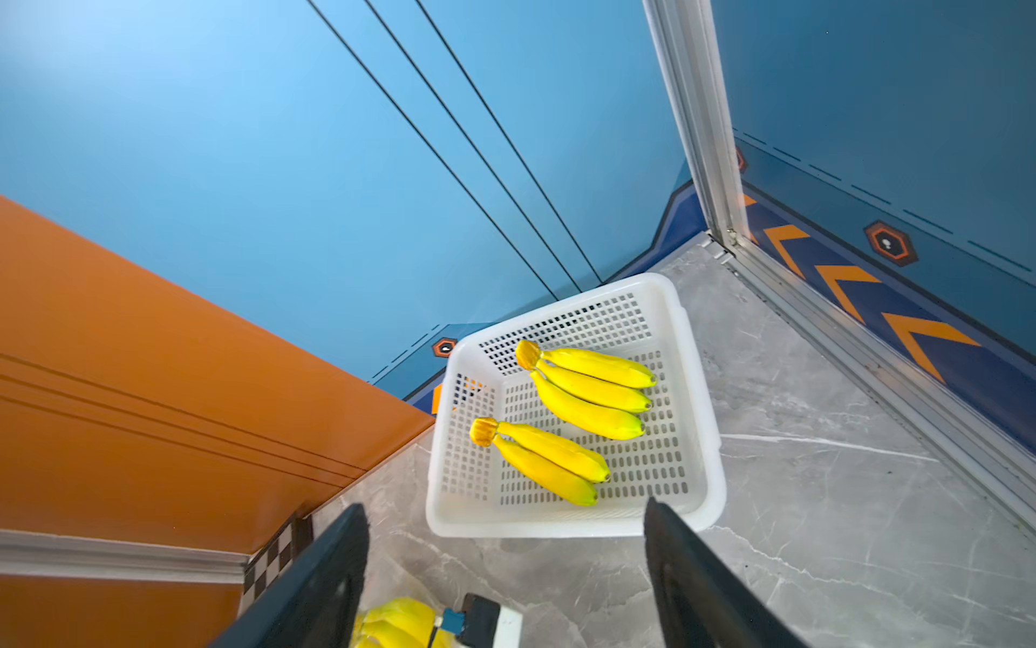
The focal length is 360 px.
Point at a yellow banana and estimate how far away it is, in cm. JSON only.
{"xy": [624, 372], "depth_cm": 46.2}
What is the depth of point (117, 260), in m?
0.393
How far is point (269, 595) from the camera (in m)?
0.066
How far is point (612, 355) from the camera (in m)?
0.545
